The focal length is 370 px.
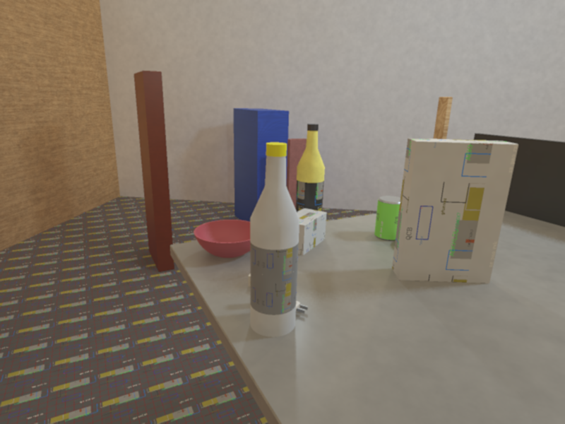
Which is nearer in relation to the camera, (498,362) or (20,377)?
(498,362)

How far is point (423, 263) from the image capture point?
0.779 metres

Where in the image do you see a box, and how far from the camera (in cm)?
(452, 209), 74.3 cm

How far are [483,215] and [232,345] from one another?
0.547m

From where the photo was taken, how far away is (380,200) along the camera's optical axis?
1.005 meters

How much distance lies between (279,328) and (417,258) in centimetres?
35.4

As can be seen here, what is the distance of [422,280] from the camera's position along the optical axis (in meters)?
0.791

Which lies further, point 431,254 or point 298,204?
point 298,204

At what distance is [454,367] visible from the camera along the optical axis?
1.758 ft

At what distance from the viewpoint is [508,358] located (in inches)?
21.92

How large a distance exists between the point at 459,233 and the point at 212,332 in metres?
1.604

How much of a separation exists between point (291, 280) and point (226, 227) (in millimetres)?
430

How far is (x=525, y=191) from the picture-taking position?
1260mm

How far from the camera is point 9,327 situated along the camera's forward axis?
2035mm

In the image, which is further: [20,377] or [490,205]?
[20,377]

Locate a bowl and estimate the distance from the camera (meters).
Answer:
(224, 234), 0.964 meters

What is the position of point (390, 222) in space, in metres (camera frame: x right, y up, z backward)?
(0.289, -0.027, -0.995)

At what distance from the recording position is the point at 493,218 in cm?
74.5

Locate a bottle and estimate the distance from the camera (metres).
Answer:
(310, 174), 0.990 metres

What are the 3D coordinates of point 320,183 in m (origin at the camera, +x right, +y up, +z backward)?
(0.102, 0.078, -1.007)
